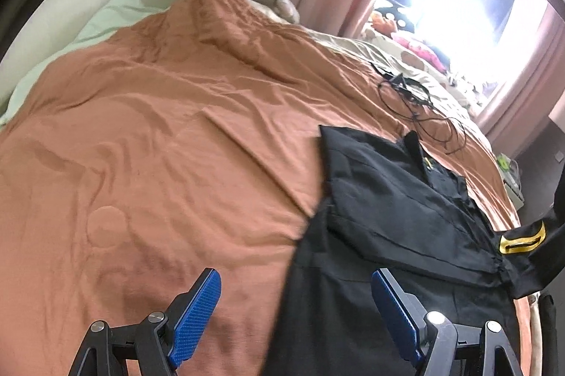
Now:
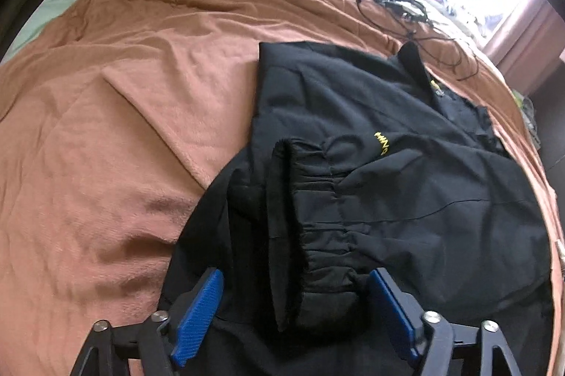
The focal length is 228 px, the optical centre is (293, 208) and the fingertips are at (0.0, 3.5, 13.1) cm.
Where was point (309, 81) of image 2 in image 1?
[353, 162]
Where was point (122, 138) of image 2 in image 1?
[245, 173]
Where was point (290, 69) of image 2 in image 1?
[341, 152]
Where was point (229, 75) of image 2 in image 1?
[302, 146]
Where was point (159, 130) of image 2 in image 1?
[272, 176]
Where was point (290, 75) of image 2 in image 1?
[342, 157]
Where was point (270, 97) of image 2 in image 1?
[335, 171]
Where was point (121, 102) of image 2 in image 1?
[232, 145]
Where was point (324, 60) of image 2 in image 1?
[358, 145]
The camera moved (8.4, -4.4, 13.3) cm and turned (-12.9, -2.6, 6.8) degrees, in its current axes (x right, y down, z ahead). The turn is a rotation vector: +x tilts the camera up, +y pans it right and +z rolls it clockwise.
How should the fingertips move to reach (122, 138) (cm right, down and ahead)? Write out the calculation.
Same point in image 1: (245, 173)
Lens distortion: too large to triangulate
Depth by eye ≈ 14.4 cm
Right of the camera ≈ -14.2 cm
Down from the camera ≈ -5.9 cm
Offset = (right, down, depth) - fingertips = (-14.2, -5.9, 14.4) - (0.0, 3.5, 13.1) = (-14.2, -9.4, 1.3) cm
If I closed now, would that point be between the fingertips? no
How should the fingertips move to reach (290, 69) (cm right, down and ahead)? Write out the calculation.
Same point in image 1: (341, 152)
Lens distortion: too large to triangulate
Depth by eye ≈ 19.3 cm
Right of the camera ≈ -0.2 cm
Down from the camera ≈ -13.7 cm
Offset = (right, down, depth) - fingertips = (-0.2, -13.7, 19.3) - (0.0, 3.5, 13.1) = (-0.2, -17.2, 6.2) cm
If I closed now, would that point be between the fingertips? no
